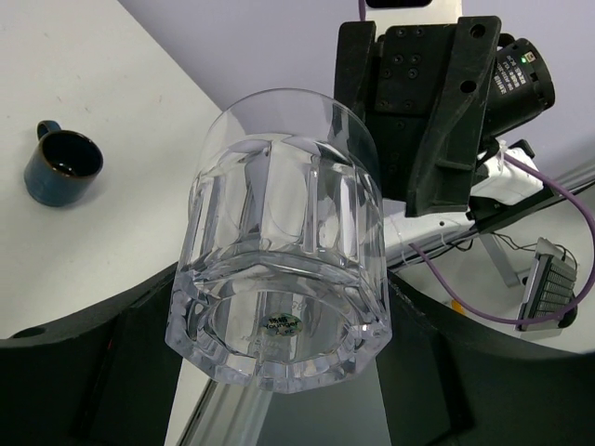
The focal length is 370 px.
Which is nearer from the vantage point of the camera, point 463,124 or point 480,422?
point 480,422

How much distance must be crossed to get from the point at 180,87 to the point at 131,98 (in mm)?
132

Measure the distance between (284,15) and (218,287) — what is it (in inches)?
28.25

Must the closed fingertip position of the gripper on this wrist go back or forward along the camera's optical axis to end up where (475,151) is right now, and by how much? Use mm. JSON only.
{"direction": "forward", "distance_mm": 44}

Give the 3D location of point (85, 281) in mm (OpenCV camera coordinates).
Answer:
(-249, 66, 425)

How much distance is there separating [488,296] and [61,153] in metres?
0.900

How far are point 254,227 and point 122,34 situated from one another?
729 mm

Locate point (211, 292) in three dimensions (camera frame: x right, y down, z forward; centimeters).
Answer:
(-2.2, 1.8, 9.6)

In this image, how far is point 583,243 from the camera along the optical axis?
766 millimetres

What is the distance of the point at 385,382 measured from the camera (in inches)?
4.67

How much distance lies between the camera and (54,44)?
21.48 inches

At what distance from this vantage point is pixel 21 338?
0.234 ft

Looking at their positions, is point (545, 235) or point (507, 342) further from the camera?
point (545, 235)

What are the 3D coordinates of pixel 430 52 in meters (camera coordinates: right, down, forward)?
(0.076, -0.098, 0.204)

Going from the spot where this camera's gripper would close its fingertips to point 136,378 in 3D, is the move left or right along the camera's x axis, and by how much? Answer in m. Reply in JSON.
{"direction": "left", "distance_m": 0.036}

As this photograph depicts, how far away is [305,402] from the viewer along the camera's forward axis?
0.580 metres

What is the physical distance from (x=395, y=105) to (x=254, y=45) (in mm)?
608

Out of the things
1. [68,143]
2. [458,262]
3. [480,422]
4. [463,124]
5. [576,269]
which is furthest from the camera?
[458,262]

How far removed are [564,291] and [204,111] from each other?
2.624ft

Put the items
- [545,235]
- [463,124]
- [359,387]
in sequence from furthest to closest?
[545,235] > [359,387] > [463,124]

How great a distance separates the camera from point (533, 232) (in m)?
0.820

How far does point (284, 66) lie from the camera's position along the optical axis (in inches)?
29.01

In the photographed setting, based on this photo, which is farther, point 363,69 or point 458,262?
point 458,262

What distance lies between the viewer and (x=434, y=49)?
0.203m

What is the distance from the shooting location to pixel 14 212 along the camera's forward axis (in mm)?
404

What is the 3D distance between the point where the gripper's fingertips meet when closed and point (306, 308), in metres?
0.045

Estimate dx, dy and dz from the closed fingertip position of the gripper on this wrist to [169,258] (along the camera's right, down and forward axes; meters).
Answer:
(-0.176, 0.030, 0.372)
